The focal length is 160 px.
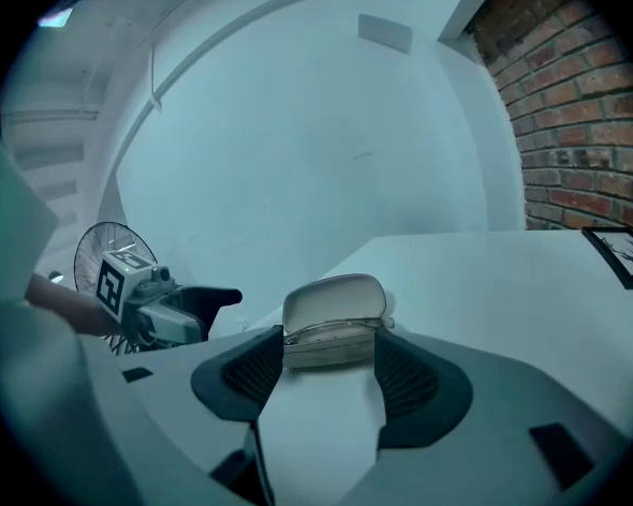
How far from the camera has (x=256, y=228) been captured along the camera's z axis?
0.762m

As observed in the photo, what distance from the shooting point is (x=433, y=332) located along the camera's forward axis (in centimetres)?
16.4

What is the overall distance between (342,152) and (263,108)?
42.2 centimetres

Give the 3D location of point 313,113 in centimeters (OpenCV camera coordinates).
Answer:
(-1.6, -56.3, 52.7)

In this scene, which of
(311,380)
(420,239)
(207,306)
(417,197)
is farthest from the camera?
(417,197)

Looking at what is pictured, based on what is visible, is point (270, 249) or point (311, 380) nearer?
point (311, 380)

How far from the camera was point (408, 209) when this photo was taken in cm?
57.5

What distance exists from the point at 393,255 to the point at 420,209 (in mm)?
323

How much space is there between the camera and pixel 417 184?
0.534 m

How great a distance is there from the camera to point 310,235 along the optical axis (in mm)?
708

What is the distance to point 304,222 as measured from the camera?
0.695 meters

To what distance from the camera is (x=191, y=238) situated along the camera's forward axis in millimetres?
906

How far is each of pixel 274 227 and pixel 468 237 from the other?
722 mm

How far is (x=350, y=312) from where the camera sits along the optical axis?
0.237 m

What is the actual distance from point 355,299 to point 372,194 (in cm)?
48.7

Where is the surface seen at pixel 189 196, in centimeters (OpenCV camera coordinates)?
(-76.4, -33.0, 80.3)

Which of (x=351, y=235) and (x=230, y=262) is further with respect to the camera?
(x=230, y=262)
